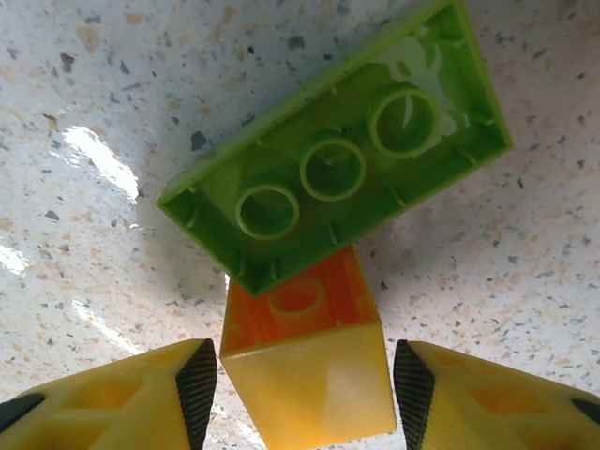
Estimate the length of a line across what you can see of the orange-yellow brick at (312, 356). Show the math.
Actual size ≈ 3.1 cm
Opposite edges: (231, 380), (382, 336)
Size in the image = √((382 - 231)² + (380 - 336)²) = 157 px
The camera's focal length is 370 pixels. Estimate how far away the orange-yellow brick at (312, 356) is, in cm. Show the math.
Depth = focal length × actual size / size in the image = 370 × 3.1 / 157 = 7.3 cm
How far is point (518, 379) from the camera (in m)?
0.068
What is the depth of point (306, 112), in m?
0.069
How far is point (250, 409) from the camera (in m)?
0.078
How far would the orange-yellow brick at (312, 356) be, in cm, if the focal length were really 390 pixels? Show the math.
Depth = focal length × actual size / size in the image = 390 × 3.1 / 157 = 7.7 cm
